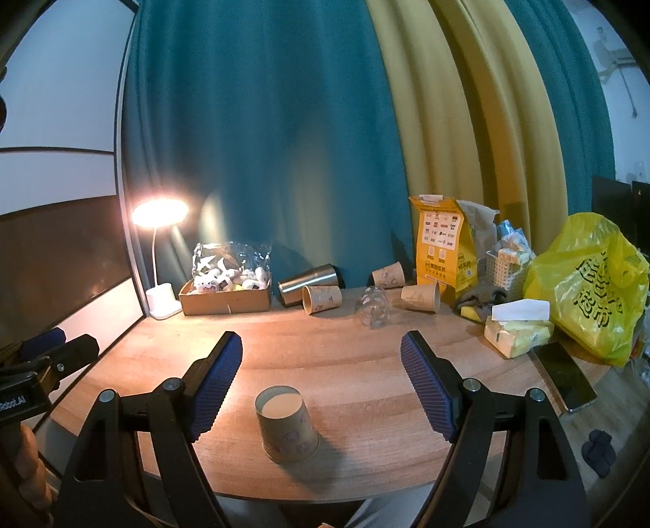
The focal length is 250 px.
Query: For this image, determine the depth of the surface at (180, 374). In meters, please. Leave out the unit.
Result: 0.388
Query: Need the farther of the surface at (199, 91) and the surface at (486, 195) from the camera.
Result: surface at (486, 195)
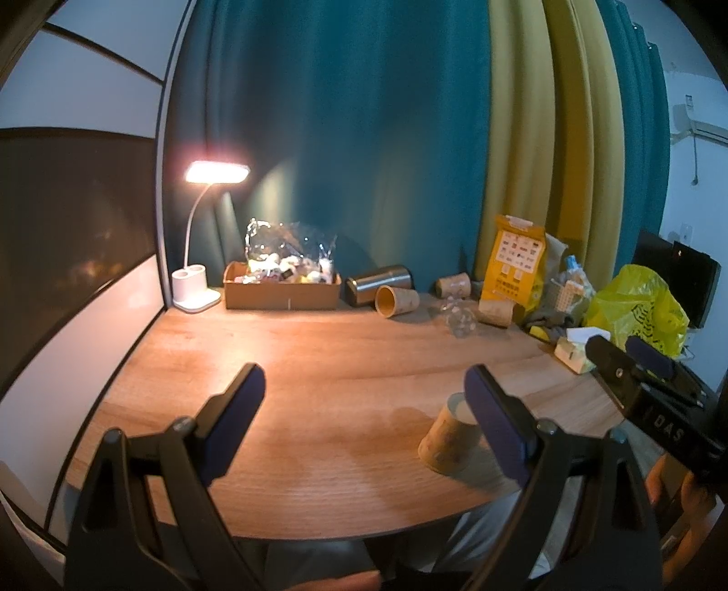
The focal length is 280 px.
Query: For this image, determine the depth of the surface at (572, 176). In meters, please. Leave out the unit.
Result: 0.649
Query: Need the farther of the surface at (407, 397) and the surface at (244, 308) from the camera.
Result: surface at (244, 308)
